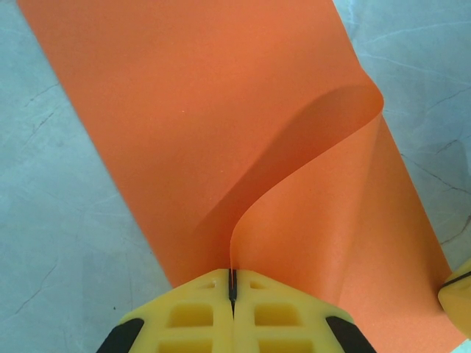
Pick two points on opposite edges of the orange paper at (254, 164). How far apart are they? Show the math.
Physical size ≈ 9.8 cm
Edges: (140, 226), (381, 97)
Size in pixels = √((381 − 140)² + (226 − 97)²) = 273 px
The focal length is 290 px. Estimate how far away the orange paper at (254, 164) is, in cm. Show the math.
Distance from the camera = focal length × physical size ÷ size in pixels = 290 × 9.8 ÷ 273 = 10.4 cm
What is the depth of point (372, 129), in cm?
10.6
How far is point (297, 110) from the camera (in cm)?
10.0
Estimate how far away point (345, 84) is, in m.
0.104
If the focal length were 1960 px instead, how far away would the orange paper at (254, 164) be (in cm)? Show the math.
Distance from the camera = focal length × physical size ÷ size in pixels = 1960 × 9.8 ÷ 273 = 70.4 cm
